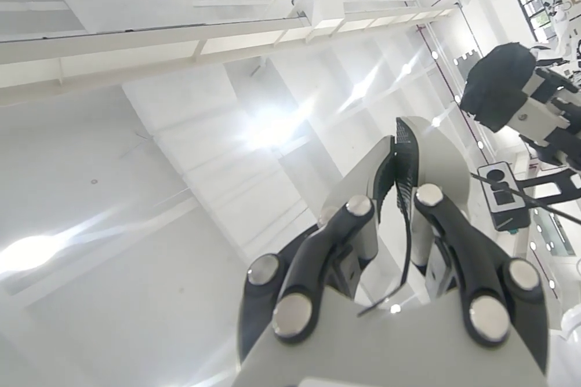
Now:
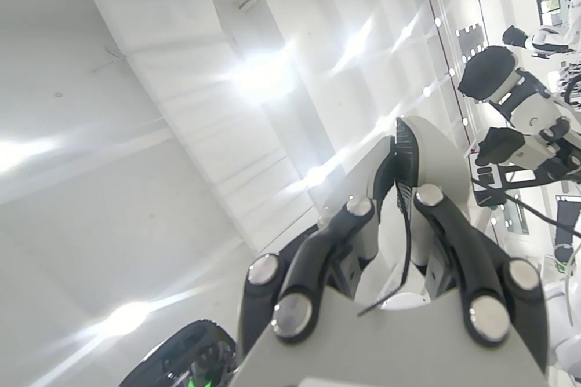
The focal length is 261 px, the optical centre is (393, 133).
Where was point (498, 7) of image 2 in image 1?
[489, 32]
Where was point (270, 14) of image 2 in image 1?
[278, 76]
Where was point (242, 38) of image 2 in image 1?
[255, 101]
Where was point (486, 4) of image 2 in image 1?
[477, 31]
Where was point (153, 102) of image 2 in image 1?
[179, 175]
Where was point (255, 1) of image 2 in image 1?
[264, 67]
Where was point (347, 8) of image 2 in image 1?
[347, 58]
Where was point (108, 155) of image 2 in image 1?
[139, 232]
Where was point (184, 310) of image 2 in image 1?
out of view
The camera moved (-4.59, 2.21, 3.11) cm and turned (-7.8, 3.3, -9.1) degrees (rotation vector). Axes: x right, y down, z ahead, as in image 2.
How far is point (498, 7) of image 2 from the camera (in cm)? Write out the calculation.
In image 1: (489, 32)
Lens distortion: small
Without the rotation = (489, 32) rotated by (7.8, -3.3, 9.1) degrees = (496, 8)
Parallax in x = 496 − 498 = -2 px, too small to triangulate
Depth ≈ 756.9 cm
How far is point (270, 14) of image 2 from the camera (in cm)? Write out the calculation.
In image 1: (278, 76)
Lens distortion: small
Without the rotation = (278, 76) rotated by (7.8, -3.3, 9.1) degrees = (268, 15)
Parallax in x = 268 − 270 = -2 px, too small to triangulate
Depth ≈ 576.8 cm
